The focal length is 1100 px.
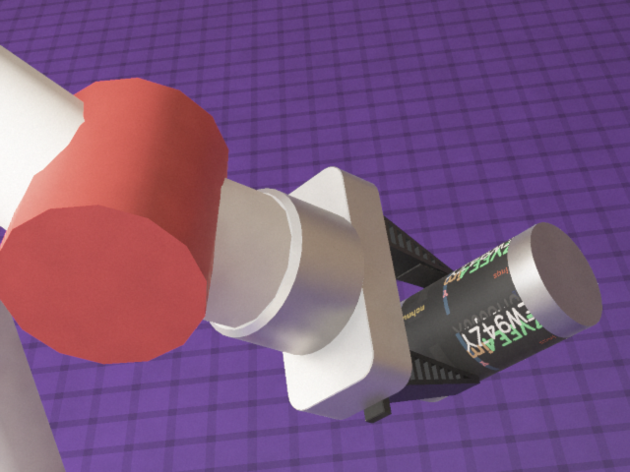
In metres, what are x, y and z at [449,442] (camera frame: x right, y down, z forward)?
(0.125, 0.191, 1.018)

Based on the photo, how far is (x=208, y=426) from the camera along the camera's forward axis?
1068 mm

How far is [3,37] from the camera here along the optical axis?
5.821 feet

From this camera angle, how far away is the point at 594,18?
1.60 m

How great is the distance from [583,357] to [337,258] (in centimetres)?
63.4

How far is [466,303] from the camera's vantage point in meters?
0.58

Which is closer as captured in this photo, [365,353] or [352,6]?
[365,353]

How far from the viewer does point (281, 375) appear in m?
1.11

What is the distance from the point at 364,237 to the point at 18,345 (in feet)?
0.76

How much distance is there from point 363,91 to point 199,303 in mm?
1104

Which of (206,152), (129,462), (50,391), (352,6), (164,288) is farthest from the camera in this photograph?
(352,6)

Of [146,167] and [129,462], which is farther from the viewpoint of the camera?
[129,462]

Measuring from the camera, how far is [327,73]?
5.140 feet

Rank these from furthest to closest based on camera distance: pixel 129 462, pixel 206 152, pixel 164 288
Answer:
pixel 129 462 → pixel 206 152 → pixel 164 288

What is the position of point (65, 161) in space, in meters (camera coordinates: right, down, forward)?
(-0.100, -0.030, 0.438)

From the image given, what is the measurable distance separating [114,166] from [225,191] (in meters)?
0.07

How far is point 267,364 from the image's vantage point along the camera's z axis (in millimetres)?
1125

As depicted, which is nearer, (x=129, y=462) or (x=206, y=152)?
(x=206, y=152)

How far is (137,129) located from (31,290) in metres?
0.08

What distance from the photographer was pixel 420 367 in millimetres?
557

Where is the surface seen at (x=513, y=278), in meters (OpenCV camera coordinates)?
(0.102, 0.022, 0.562)

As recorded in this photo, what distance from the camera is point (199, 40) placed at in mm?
1688

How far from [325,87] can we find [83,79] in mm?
374
